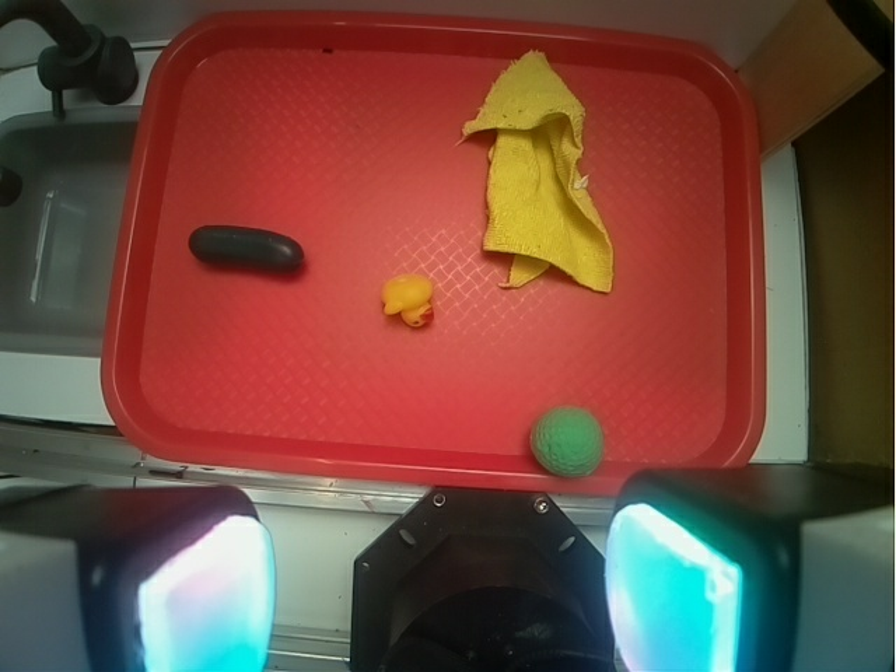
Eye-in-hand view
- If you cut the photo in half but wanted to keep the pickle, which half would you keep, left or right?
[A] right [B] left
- B
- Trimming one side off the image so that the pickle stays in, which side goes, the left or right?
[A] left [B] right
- B
